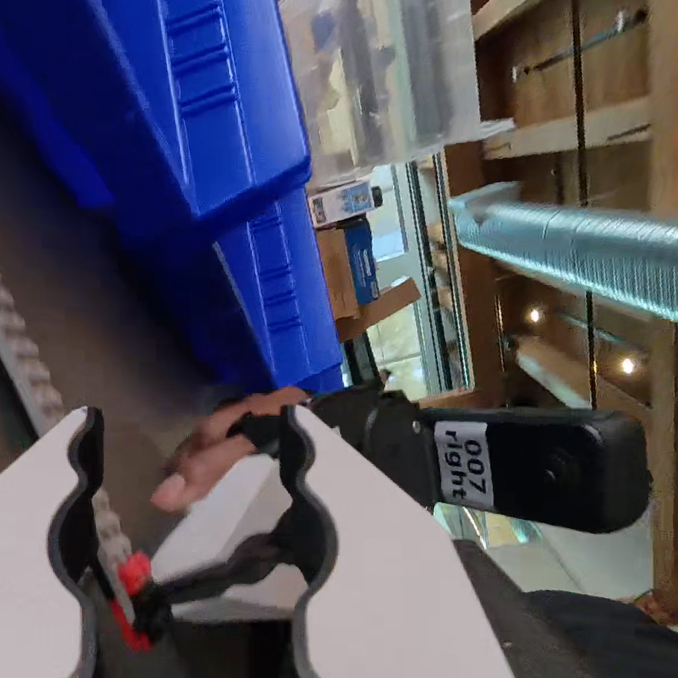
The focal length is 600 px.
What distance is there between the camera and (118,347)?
0.909ft

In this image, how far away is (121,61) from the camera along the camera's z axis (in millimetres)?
197

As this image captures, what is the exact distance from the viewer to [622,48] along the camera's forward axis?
519.4 centimetres

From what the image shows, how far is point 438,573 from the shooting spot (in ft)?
0.285

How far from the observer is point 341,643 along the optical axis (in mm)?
72

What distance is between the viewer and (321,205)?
1.655 metres
